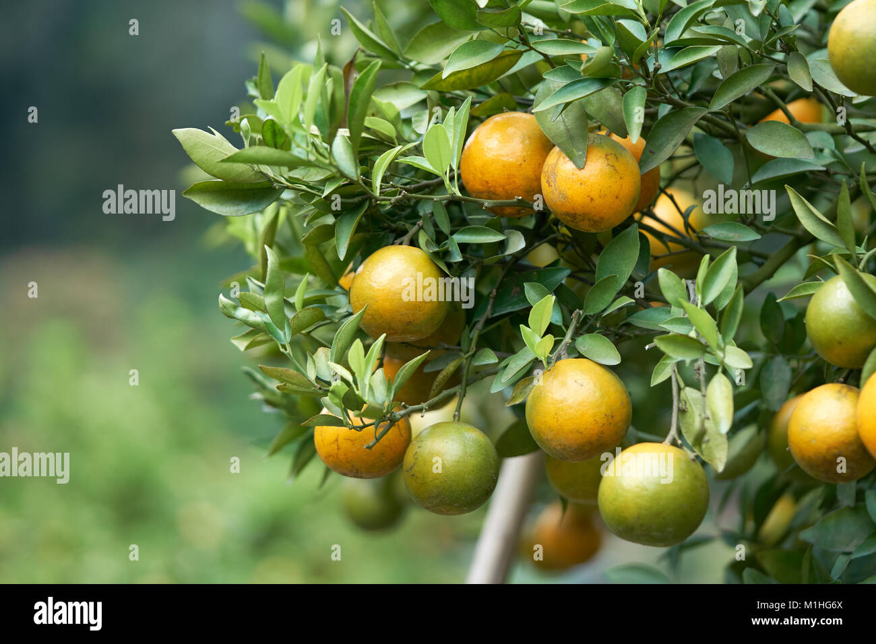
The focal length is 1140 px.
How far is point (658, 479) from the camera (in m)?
0.644
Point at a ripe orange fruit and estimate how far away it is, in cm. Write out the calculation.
Pixel: (653, 495)
Edge pixels: (598, 498), (708, 493)
Size in pixels = sqrt((708 - 598)^2 + (498 - 493)^2) = 110 px
Physical size: about 6.2 cm
Depth = focal length * physical size / size in pixels = 1140 * 6.2 / 110 = 64.3 cm
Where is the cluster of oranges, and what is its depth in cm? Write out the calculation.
Pixel: (554, 174)
Edge pixels: (463, 154), (656, 195)
Size in pixels = sqrt((656 - 463)^2 + (195 - 154)^2) = 197 px
Physical size: about 12.0 cm
Depth = focal length * physical size / size in pixels = 1140 * 12.0 / 197 = 69.4 cm
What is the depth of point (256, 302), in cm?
70.5
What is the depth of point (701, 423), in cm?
63.8
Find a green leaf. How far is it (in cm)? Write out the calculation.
Pixel: (475, 73)
Edge pixels: (423, 89), (522, 54)
Size in pixels = sqrt((522 - 423)^2 + (89 - 54)^2) = 105 px
Physical size: about 6.4 cm
Depth = focal length * physical size / size in pixels = 1140 * 6.4 / 105 = 69.5 cm
